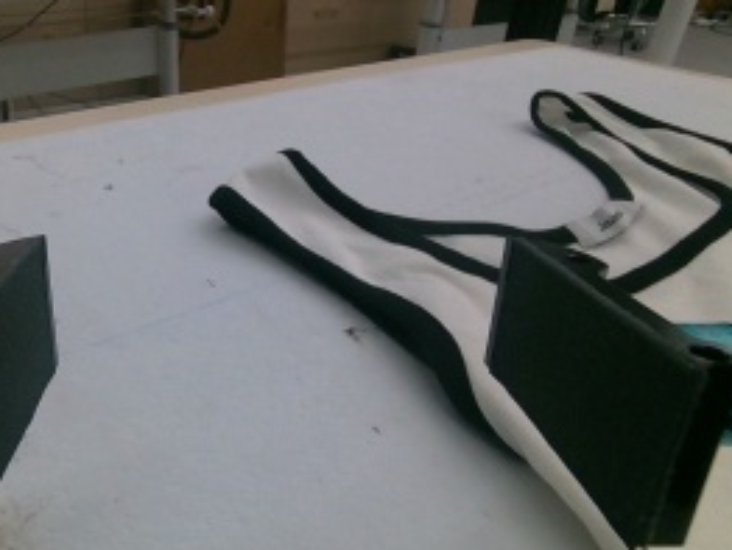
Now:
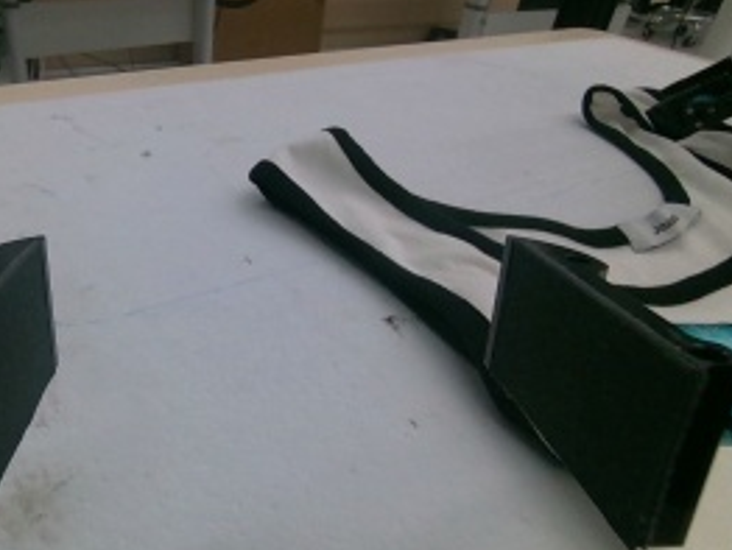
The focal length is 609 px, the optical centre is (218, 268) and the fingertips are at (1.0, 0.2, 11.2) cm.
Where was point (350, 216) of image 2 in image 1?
[308, 234]
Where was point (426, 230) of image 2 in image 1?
[382, 242]
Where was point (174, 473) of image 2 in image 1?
[143, 496]
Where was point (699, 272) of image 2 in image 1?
[644, 263]
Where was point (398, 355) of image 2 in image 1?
[359, 366]
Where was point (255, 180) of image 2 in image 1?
[215, 205]
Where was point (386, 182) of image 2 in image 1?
[342, 199]
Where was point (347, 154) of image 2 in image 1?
[303, 175]
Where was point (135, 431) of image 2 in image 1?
[104, 458]
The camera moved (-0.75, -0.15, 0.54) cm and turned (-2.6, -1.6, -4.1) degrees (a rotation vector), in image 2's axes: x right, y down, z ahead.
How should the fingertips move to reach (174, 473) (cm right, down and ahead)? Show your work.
Match in image 1: (143, 496)
Lens distortion: small
Corrected for the turn = (143, 496) rotated by (2.6, 1.6, 4.1) degrees = (146, 459)
Parallax in x = 146 - 174 = -28 px
Pixels from centre = 146 - 218 = -72 px
Depth = (focal length · move right - pixels from centre · move ahead) / parallax = (609 · (-0.75) - (-72) · 0.54) / (-28) = (-456.75 - (-38.88)) / (-28) = -417.87 / (-28) = 14.9 cm
Right of the camera = (x - centre x) · depth / focal length = (174 - 218) · 14.9 / 609 = -1.1 cm
Down from the camera = (y - centre y) · depth / focal length = (473 - 268) · 14.9 / 609 = 5.0 cm
Offset = (right, down, depth) - fingertips = (-1.1, 5.0, 14.9) - (1.0, 0.2, 11.2) = (-2.1, 4.8, 3.7) cm
Is that point where the fingertips would close? no
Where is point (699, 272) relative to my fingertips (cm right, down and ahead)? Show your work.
Match in image 1: (644, 263)
Lens distortion: small
Corrected for the turn = (644, 263) rotated by (2.6, 1.6, 4.1) degrees = (670, 267)
Parallax in x = 670 - 699 = -29 px
Pixels from centre = 670 - 218 = 452 px
Depth = (focal length · move right - pixels from centre · move ahead) / parallax = (609 · (-0.75) - 452 · 0.54) / (-29) = (-456.75 - 244.08) / (-29) = -700.83 / (-29) = 24.2 cm
Right of the camera ≈ 19.4 cm
Down from the camera ≈ 0.2 cm
Offset = (right, down, depth) - fingertips = (19.4, 0.2, 24.2) - (1.0, 0.2, 11.2) = (18.4, 0.0, 13.0) cm
Is that point where the fingertips would close? no
